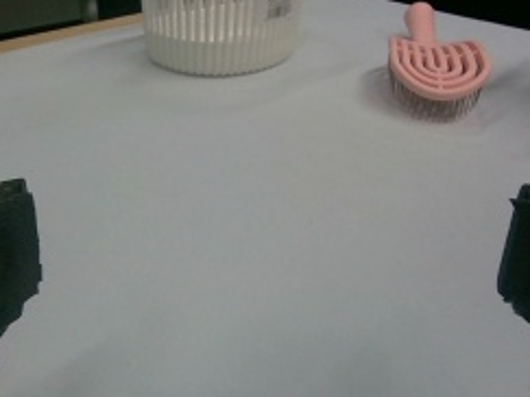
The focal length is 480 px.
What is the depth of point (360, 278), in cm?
21.6
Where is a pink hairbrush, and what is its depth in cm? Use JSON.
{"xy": [439, 70], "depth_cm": 35.7}
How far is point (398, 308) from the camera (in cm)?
20.2
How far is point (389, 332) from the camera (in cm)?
19.1
